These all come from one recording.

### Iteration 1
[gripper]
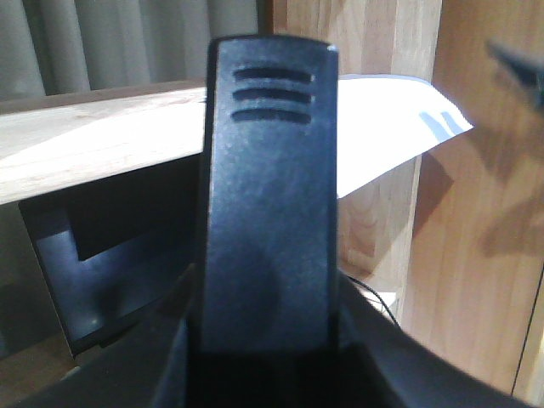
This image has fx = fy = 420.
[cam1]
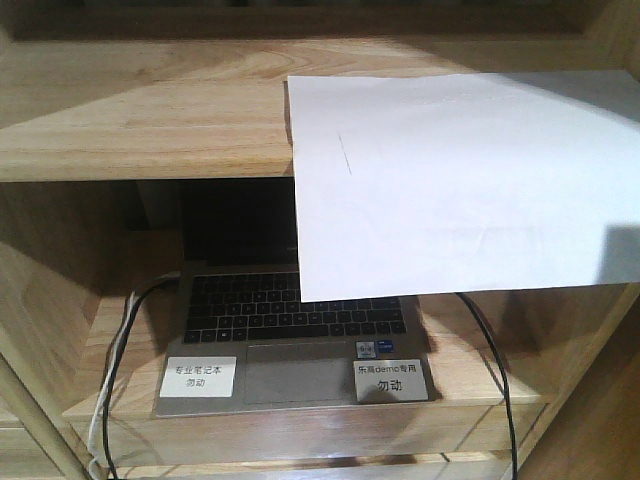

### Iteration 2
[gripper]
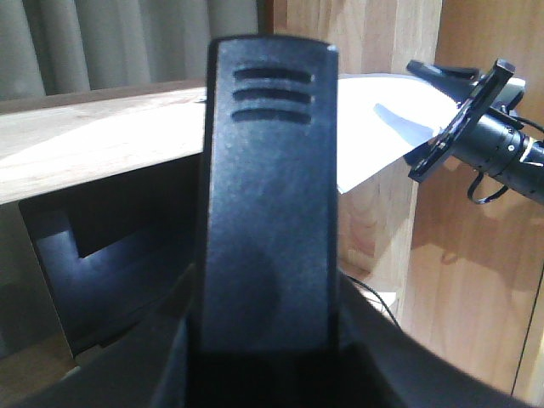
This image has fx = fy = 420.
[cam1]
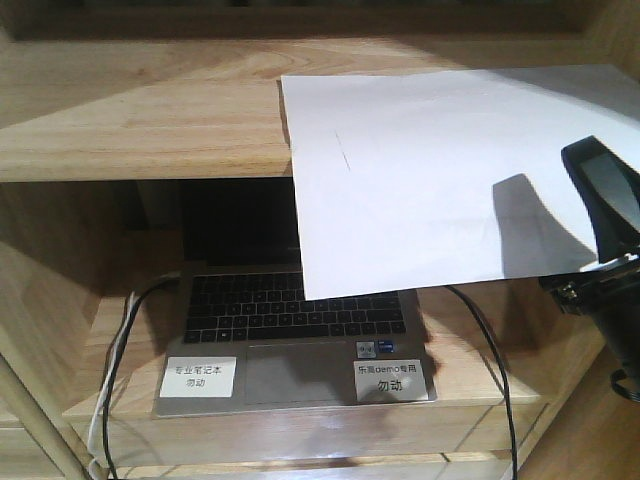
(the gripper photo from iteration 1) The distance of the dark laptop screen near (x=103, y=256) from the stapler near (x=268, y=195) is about 53 cm.
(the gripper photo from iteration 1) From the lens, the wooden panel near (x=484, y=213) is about 67 cm away.
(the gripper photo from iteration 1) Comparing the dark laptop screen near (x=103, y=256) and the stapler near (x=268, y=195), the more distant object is the dark laptop screen.
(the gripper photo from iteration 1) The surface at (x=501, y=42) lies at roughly 60 cm from the camera.
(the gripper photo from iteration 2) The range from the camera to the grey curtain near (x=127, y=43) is 69 cm.
